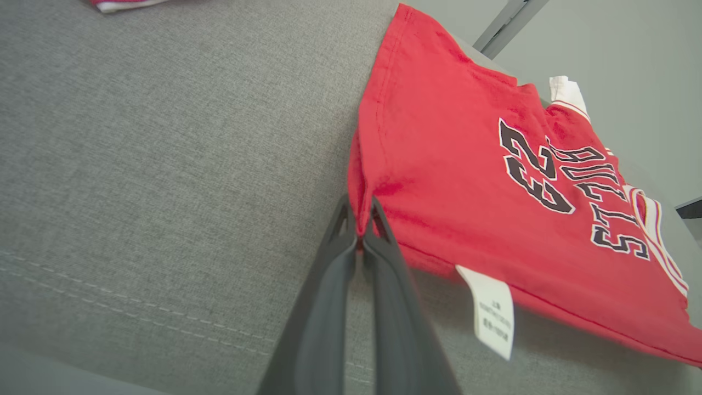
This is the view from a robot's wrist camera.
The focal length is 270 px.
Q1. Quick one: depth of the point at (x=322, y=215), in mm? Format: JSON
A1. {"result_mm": 158}

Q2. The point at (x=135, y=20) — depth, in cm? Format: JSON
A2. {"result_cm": 16.4}

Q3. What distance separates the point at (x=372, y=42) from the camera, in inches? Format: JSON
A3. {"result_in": 10.3}

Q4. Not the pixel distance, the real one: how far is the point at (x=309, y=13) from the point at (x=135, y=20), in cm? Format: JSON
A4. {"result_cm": 13.7}

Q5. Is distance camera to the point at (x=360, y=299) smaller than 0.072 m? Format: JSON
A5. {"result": false}

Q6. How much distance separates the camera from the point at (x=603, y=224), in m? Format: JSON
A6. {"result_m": 0.235}

